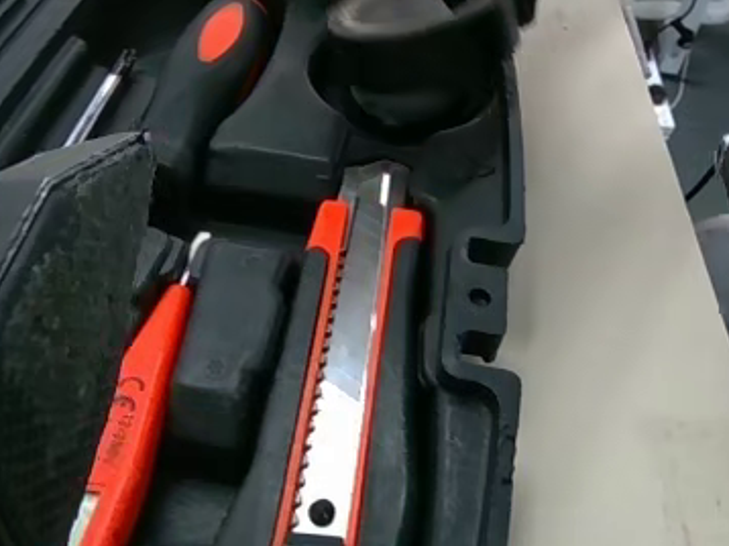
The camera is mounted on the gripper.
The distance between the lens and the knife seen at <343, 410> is 18.2 cm.
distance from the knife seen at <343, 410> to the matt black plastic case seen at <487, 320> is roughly 4.1 cm
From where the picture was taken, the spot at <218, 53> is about 24.6 cm away.
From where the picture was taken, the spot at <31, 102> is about 23.1 cm away.
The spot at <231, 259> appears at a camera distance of 20.8 cm.
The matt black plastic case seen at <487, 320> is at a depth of 19.3 cm.
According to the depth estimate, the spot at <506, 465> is 17.8 cm from the camera.
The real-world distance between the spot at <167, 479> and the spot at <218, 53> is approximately 13.0 cm.
